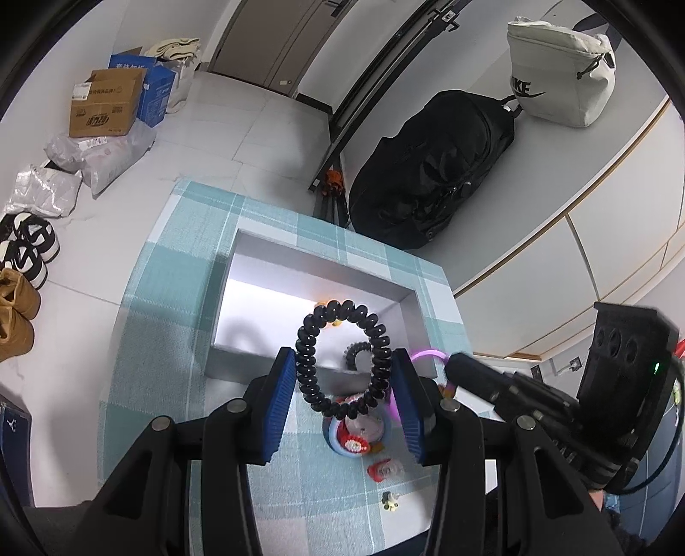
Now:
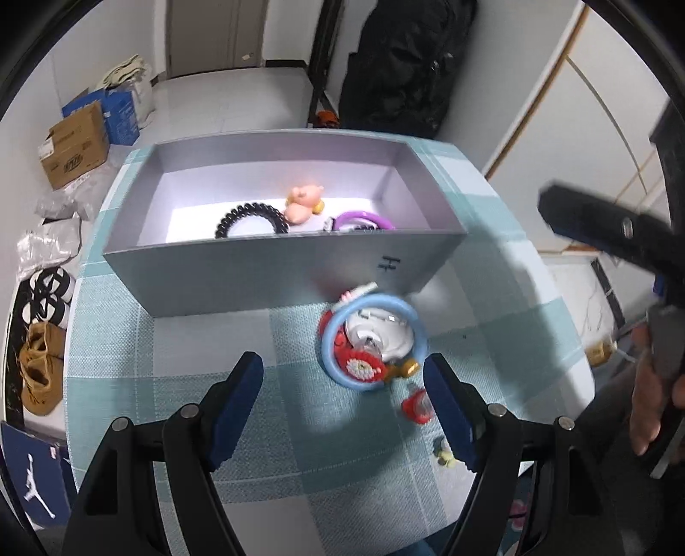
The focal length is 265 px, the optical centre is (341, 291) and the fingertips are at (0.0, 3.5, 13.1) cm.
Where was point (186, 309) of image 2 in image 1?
[233, 379]
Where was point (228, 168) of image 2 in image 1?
[282, 269]
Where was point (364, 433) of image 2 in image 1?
[344, 484]
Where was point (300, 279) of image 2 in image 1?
[323, 384]
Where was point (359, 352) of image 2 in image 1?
[354, 436]
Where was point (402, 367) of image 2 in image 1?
[374, 447]
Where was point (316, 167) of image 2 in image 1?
[347, 290]
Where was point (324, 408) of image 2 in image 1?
[323, 465]
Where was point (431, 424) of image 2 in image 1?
[383, 483]
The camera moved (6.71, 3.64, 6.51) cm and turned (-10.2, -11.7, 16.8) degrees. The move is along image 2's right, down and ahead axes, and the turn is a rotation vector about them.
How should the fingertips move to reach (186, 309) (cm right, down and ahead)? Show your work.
Same point in image 1: (233, 379)
Lens distortion: too large to triangulate
Depth ~ 12.9 cm
Right of the camera ~ -8.7 cm
Down from the camera ~ 1.0 cm
Offset = (right, down, depth) - fingertips = (-8.7, 1.0, 12.9) - (0.0, 3.5, 13.1) = (-8.7, -2.5, -0.2) cm
Between the fingers? no
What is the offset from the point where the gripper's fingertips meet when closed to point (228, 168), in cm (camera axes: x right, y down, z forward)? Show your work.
Same point in image 1: (282, 269)
Lens distortion: too large to triangulate
Depth ~ 15.7 cm
Right of the camera ~ -7.9 cm
Down from the camera ~ -8.6 cm
Offset = (right, down, depth) - fingertips = (-7.9, -8.6, 15.7) - (0.0, 3.5, 13.1) = (-7.9, -12.1, 2.6) cm
Between the fingers? no
